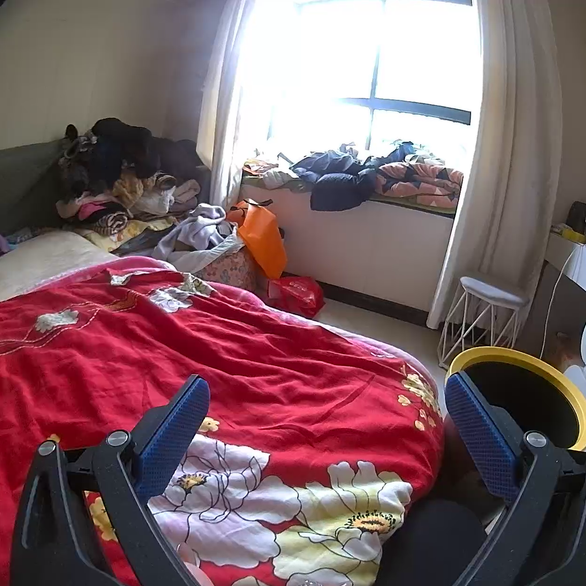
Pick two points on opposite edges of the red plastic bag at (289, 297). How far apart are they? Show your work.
Real span: about 32.1 cm
Edges: (268, 297), (323, 297)
Span in pixels = 323 - 268 = 55 px
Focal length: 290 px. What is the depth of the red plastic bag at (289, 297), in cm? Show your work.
Depth = focal length * real span / span in pixels = 290 * 32.1 / 55 = 169.3 cm
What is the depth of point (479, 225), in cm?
120.0
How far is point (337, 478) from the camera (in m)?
0.235
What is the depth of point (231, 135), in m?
1.618
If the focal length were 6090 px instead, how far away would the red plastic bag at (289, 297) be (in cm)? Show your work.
Depth = focal length * real span / span in pixels = 6090 * 32.1 / 55 = 3554.3 cm
